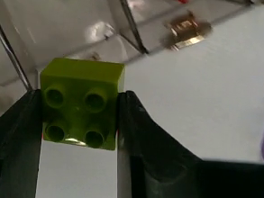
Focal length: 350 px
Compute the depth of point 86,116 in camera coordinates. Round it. 14 cm
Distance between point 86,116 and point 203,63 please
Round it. 20 cm
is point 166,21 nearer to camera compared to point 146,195 no
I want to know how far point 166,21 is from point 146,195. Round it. 22 cm
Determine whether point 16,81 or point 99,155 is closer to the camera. point 16,81
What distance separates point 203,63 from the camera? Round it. 32 cm
